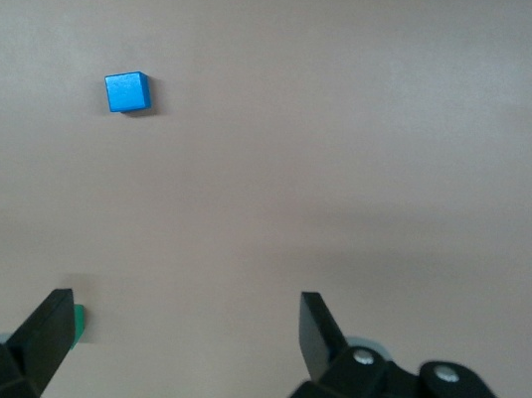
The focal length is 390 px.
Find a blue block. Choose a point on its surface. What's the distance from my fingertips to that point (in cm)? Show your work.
Where the fingertips would meet: pixel (190, 301), depth: about 16.4 cm
Blue block: pixel (128, 89), depth: about 52.3 cm
Ahead = object depth - fingertip depth = 52.3 - 16.4 = 35.9 cm
Right of the fingertips: about -10.8 cm
Down from the fingertips: about -15.7 cm
Total distance = sqrt(ahead^2 + right^2 + down^2) = sqrt(35.9^2 + (-10.8)^2 + (-15.7)^2) = 40.6 cm
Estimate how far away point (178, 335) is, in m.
0.62
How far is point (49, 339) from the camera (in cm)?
12.8
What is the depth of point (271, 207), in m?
0.59
